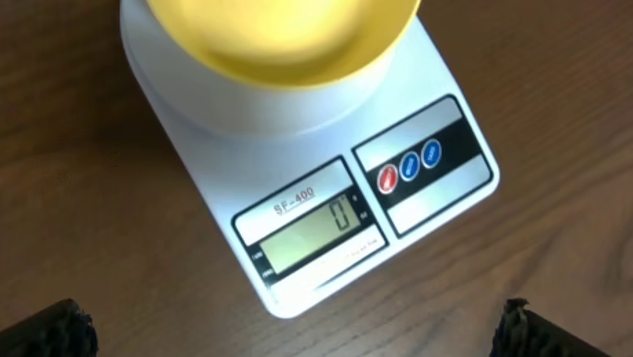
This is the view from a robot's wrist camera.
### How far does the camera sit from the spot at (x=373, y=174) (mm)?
Approx. 241 mm

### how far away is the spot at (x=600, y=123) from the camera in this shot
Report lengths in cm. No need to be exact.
Approx. 29 cm

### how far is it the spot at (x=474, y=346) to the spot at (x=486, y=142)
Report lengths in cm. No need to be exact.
Approx. 12 cm

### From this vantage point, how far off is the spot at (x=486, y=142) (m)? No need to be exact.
Approx. 0.28 m

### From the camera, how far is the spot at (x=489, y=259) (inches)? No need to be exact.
Approx. 11 in

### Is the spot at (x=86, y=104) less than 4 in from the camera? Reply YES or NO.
NO

